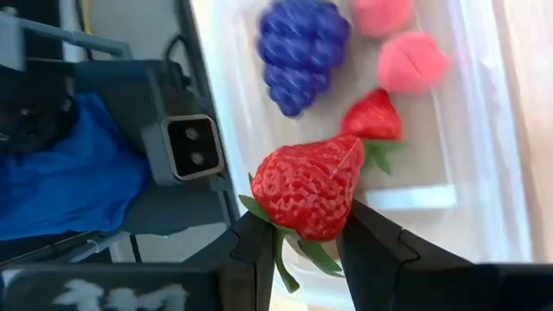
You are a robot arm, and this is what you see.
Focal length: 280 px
Input: what depth is the small strawberry at (371, 117) at
Output: 13.7 centimetres, roughly.
Input: does the red strawberry at (308, 187) sit further than 4 centimetres away from the lens
Output: Yes
Input: Which lies at a shorter distance from the camera: pixel (498, 227) or pixel (39, 87)?
Output: Pretty sure it's pixel (498, 227).
